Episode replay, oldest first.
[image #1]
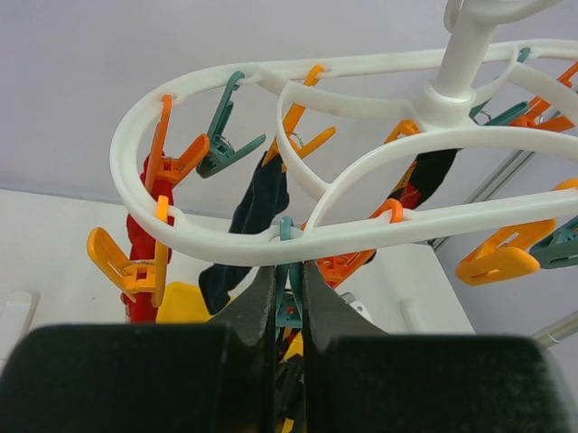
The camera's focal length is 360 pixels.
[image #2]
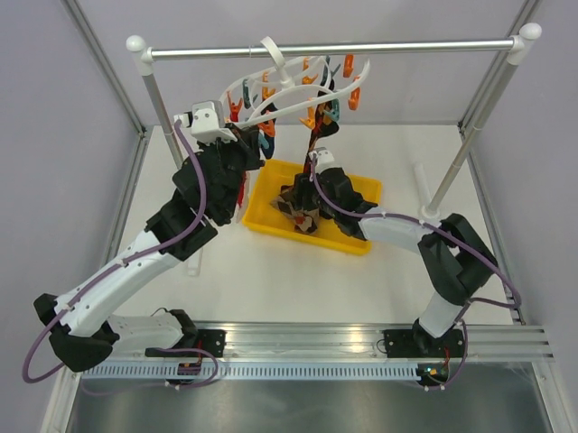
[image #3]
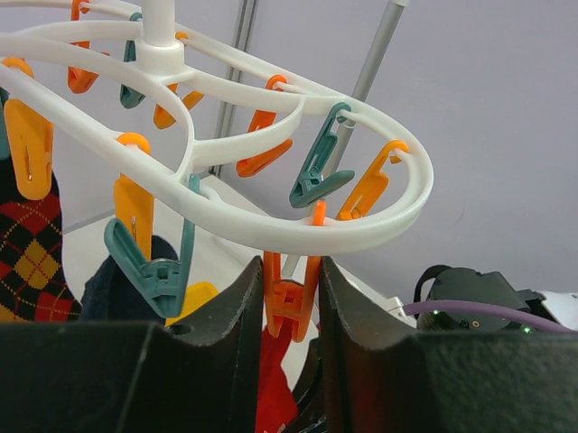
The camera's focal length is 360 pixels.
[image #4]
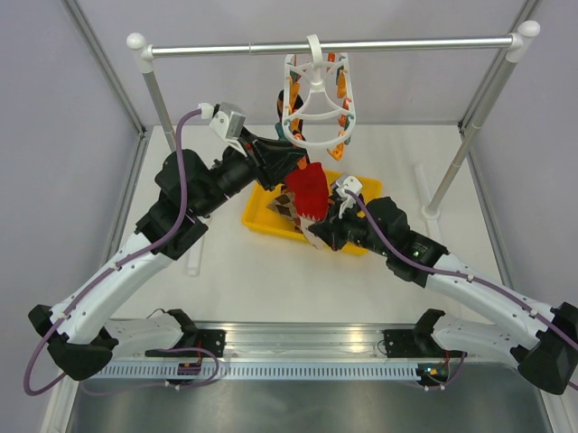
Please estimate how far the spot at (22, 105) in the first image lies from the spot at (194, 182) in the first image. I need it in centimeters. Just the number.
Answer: 29.3
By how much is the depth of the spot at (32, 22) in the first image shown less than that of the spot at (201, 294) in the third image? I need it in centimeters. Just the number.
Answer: 15.2
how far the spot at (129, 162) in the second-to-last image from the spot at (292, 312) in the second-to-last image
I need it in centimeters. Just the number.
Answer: 8.7
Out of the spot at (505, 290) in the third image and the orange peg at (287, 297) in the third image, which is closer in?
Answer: orange peg at (287, 297) in the third image
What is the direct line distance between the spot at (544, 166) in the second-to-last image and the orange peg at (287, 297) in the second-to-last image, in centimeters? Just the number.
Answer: 64.5
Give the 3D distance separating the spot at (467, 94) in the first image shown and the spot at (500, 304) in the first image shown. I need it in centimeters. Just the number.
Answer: 80.7
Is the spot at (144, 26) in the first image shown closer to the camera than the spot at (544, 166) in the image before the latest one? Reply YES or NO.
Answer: YES
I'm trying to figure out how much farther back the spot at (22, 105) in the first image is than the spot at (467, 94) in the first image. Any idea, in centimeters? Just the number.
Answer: 38.4
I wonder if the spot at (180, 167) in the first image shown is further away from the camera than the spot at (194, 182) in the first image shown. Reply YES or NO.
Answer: NO
